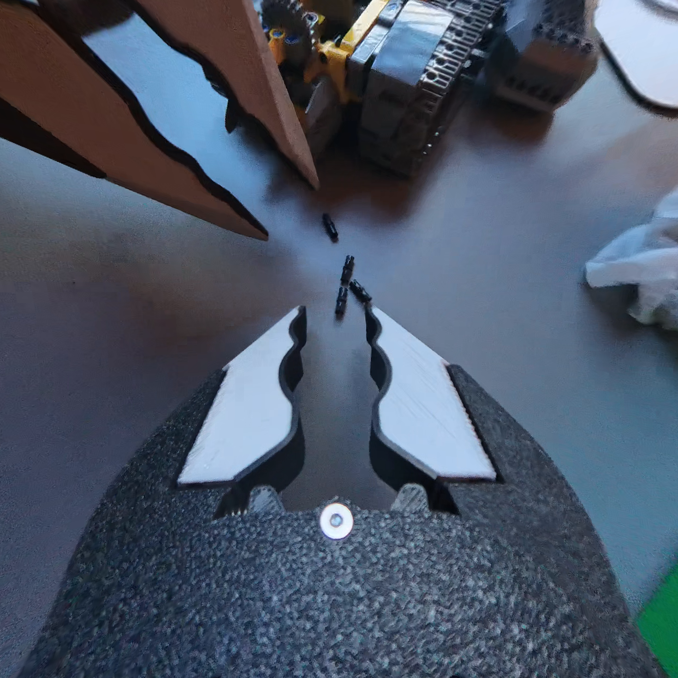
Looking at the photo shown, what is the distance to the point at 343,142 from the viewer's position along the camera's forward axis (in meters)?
0.201

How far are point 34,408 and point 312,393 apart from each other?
0.155 meters

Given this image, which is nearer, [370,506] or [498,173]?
[370,506]

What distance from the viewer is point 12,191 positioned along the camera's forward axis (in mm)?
195

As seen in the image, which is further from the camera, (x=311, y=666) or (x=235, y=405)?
(x=235, y=405)

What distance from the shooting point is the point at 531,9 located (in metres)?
0.168

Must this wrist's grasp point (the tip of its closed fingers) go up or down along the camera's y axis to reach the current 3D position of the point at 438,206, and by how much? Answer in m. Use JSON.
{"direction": "up", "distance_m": 0.073}

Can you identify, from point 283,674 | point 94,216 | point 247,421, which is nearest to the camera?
point 283,674

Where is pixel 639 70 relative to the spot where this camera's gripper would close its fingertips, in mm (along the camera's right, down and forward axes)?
(219, -181, 54)

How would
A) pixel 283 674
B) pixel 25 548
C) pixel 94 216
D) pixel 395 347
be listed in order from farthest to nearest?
pixel 94 216 > pixel 25 548 > pixel 395 347 > pixel 283 674

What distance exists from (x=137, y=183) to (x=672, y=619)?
27.3 centimetres

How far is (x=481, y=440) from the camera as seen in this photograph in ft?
0.234

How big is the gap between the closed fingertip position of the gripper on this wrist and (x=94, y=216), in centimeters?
18.0

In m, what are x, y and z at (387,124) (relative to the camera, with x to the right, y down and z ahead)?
(0.026, -0.113, 0.150)

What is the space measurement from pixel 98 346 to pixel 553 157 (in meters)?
0.316

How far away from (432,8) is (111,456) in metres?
0.276

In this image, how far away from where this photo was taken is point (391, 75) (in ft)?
0.440

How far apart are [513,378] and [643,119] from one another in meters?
0.217

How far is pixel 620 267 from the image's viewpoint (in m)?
0.145

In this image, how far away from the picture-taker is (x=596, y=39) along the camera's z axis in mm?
171

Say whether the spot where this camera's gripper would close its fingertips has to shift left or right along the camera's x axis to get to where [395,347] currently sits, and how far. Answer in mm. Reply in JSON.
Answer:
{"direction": "right", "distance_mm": 21}

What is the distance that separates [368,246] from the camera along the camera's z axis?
0.180 metres

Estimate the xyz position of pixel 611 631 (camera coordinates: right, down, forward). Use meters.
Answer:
(0.041, 0.044, 0.043)

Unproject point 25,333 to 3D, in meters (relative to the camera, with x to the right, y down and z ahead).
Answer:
(-0.187, -0.003, 0.169)

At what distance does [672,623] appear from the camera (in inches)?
4.56

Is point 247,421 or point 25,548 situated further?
point 25,548

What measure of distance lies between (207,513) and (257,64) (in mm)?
134
